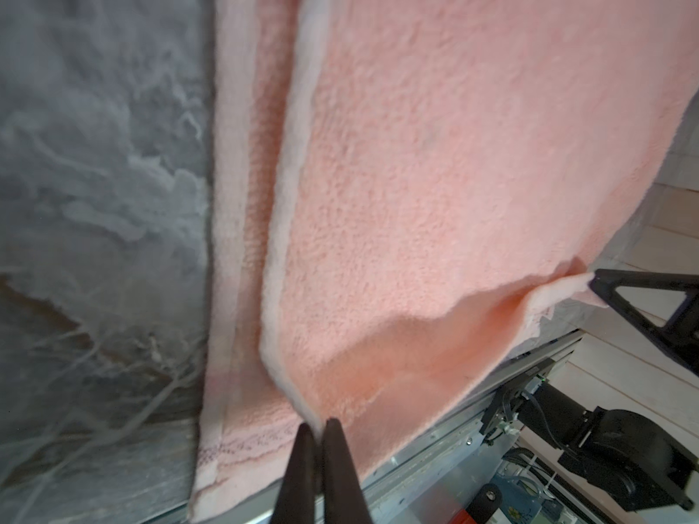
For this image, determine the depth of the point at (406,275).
0.107 metres

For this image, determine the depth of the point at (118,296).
0.059 metres

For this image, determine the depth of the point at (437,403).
0.143 metres

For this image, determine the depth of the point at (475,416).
0.348 metres

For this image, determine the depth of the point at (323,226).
0.080 metres

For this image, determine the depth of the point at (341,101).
0.066 metres

